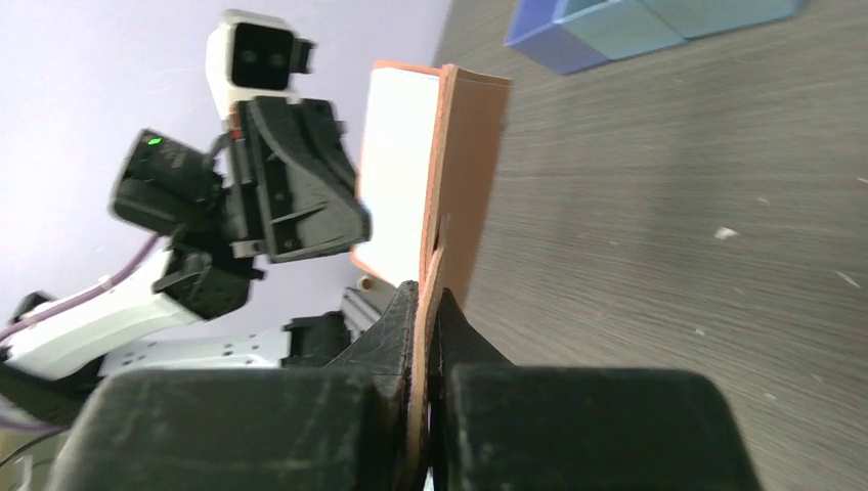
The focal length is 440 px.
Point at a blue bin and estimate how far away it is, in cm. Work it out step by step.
Pixel: (619, 28)
Edges: (567, 30), (674, 30)
Size in pixels = 674 - 567 = 107 px
Real size ≈ 7.9 cm
Distance from the camera = focal length · real size / size in pixels = 440 · 7.9 / 107 = 32.5 cm
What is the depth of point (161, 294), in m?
0.359
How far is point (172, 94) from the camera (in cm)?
67.6
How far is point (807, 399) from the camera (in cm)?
21.5
